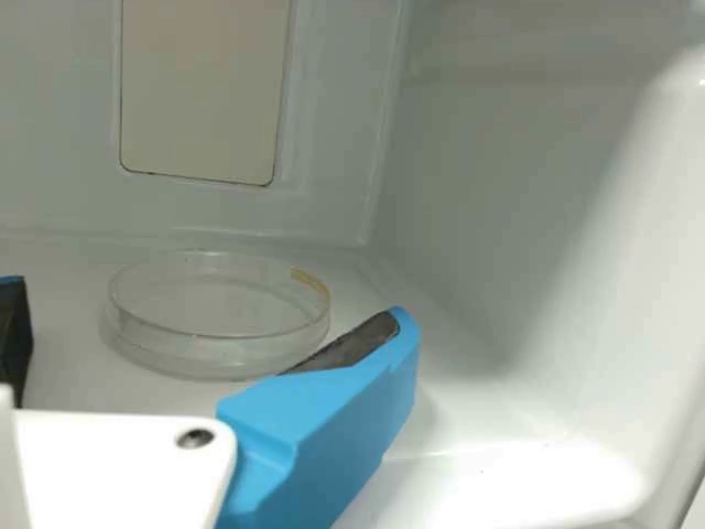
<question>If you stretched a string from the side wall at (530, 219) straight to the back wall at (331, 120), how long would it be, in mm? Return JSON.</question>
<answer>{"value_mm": 168}</answer>
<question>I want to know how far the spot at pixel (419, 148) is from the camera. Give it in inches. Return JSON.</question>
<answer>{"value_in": 12}</answer>
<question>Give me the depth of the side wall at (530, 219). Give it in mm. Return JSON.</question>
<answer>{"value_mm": 212}</answer>
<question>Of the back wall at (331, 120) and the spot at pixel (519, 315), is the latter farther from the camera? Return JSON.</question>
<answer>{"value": false}</answer>
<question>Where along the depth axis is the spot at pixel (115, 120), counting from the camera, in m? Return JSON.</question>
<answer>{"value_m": 0.30}</answer>
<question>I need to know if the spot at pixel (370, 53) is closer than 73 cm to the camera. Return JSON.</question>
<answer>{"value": true}</answer>
